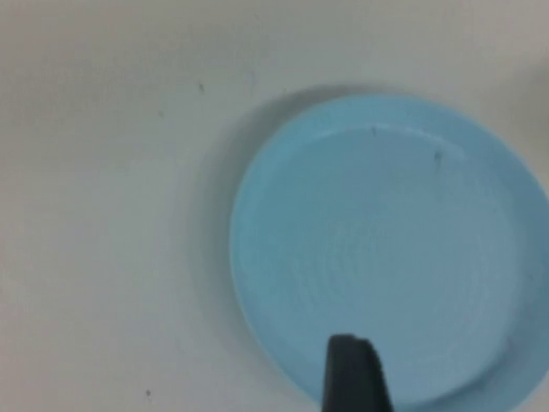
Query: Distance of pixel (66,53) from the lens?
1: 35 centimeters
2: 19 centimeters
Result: 1: 35 centimeters
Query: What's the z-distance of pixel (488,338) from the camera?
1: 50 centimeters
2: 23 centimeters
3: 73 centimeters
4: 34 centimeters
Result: 4: 34 centimeters
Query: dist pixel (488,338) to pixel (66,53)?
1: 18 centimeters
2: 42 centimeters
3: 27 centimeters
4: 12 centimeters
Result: 3: 27 centimeters
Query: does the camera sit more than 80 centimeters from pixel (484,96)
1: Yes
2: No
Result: 2: No
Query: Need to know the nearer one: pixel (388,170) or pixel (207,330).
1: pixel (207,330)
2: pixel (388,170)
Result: 1: pixel (207,330)
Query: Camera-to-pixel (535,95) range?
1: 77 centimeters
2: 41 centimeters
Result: 2: 41 centimeters
